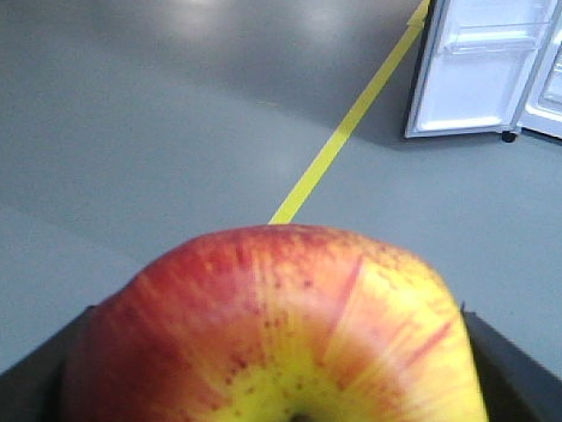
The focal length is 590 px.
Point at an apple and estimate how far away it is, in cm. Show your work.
Pixel: (278, 367)
Edges: (65, 367), (473, 367)
Apparent span = 473 − 65 = 408 px
Physical span ≈ 6.3 cm
Distance from the camera = focal length × physical span / apparent span = 590 × 6.3 / 408 = 9.1 cm
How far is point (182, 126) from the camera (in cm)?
206.0
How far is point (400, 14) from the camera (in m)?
2.629
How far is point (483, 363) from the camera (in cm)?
9.5
